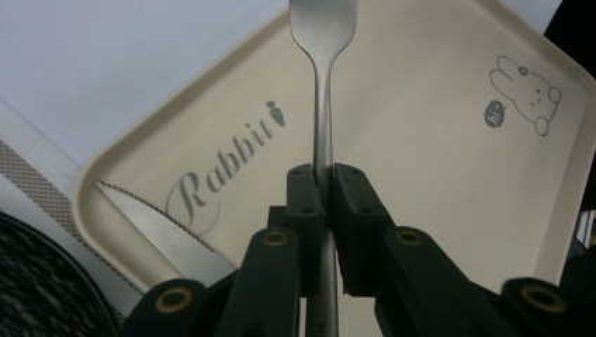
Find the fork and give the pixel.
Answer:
[324, 84]

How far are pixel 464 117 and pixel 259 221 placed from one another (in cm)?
19.1

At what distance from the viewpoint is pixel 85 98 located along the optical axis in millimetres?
182

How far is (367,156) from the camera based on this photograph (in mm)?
214

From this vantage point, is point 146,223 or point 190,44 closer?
point 146,223

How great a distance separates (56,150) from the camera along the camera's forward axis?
0.17 metres

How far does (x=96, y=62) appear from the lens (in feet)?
0.63

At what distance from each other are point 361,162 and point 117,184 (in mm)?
151

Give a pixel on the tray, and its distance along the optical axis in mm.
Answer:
[423, 160], 226 mm

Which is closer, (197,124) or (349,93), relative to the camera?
(197,124)

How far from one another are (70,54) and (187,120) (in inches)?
3.30

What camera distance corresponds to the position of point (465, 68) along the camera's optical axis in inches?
10.75

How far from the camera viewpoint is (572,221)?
0.749 feet

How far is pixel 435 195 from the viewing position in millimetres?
219

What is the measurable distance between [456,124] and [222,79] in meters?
0.18

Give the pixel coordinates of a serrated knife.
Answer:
[160, 233]

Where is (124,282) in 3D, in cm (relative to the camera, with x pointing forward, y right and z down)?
(15.4, -8.8, 5.8)

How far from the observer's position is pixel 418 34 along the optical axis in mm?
271

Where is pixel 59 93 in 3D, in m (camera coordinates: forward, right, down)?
(0.179, -0.141, -0.045)

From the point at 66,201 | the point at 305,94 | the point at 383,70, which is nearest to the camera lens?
the point at 66,201
